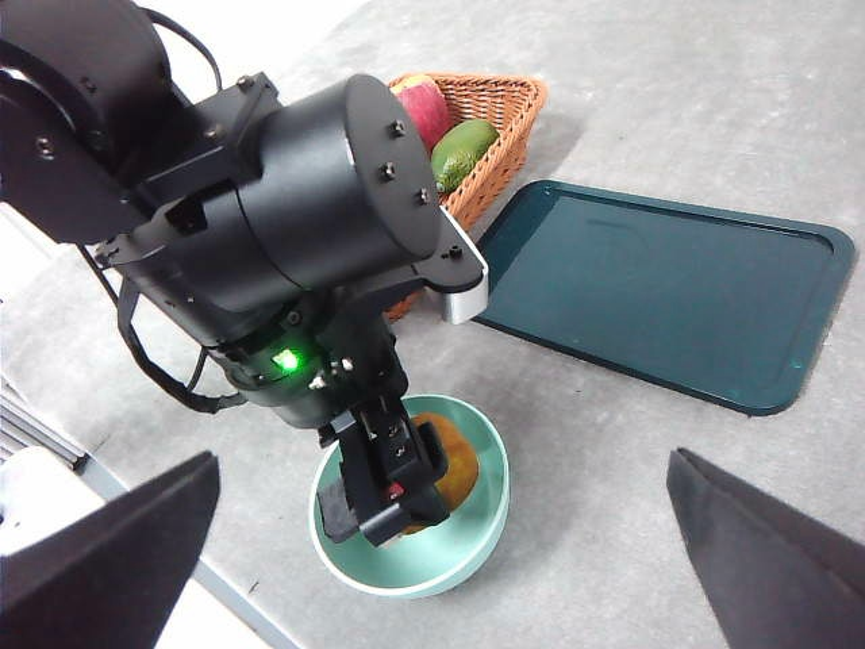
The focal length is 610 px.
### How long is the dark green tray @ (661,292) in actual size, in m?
0.270

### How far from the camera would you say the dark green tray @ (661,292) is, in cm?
44.2

